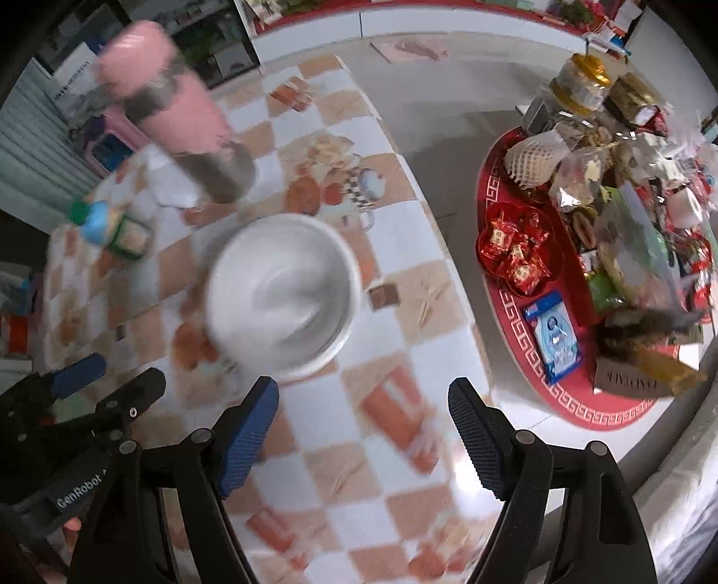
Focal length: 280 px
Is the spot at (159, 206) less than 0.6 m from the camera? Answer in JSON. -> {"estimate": true}
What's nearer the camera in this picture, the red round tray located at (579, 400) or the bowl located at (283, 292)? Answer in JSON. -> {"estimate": "bowl"}
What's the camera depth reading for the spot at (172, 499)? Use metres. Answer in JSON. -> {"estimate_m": 0.222}
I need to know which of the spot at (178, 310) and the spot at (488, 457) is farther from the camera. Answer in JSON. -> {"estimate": "spot at (178, 310)"}
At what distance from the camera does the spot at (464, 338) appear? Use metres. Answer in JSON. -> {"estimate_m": 0.227}
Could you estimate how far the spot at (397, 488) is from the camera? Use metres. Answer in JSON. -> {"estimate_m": 0.213}
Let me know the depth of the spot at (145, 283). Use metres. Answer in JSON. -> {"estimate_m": 0.267}
